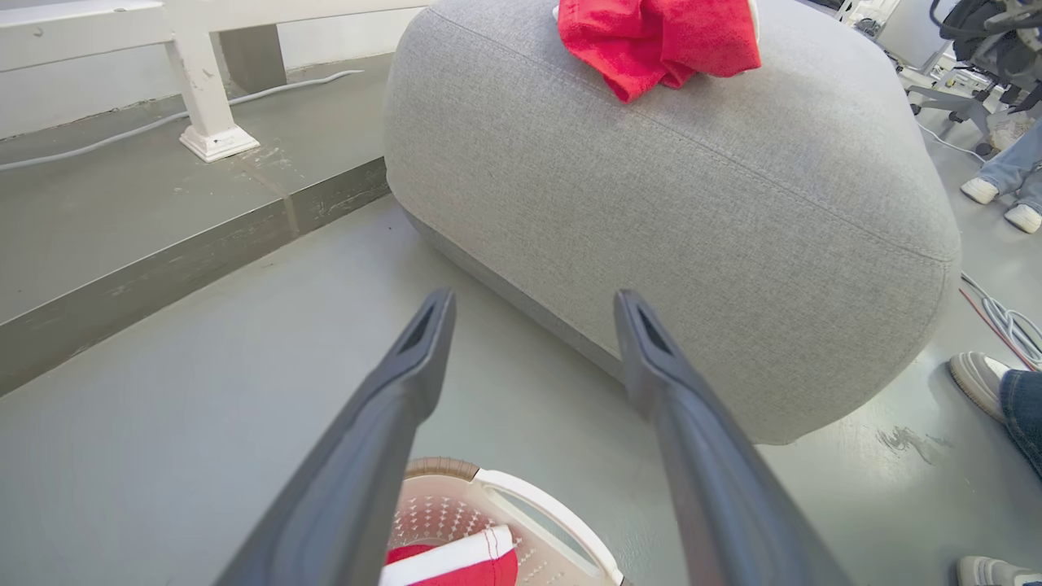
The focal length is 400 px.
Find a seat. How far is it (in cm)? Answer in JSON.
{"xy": [693, 211], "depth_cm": 29.6}
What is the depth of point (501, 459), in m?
0.420
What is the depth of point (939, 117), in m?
2.277
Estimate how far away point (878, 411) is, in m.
0.591
